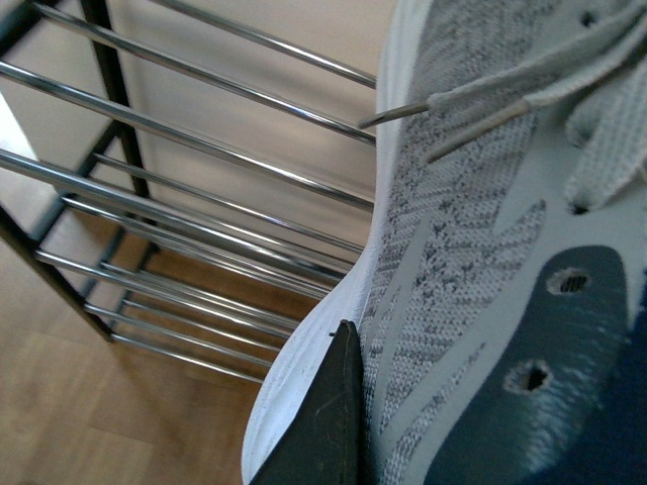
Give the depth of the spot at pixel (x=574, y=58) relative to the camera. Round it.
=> About 0.07 metres from the camera.
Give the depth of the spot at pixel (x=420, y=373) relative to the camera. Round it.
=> About 0.07 metres from the camera.
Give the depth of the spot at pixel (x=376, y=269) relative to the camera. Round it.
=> About 0.10 metres from the camera.
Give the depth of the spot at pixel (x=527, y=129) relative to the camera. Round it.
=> About 0.07 metres from the camera.
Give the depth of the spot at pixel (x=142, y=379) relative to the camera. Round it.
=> About 0.68 metres from the camera.
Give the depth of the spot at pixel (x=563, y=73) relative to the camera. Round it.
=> About 0.07 metres from the camera.
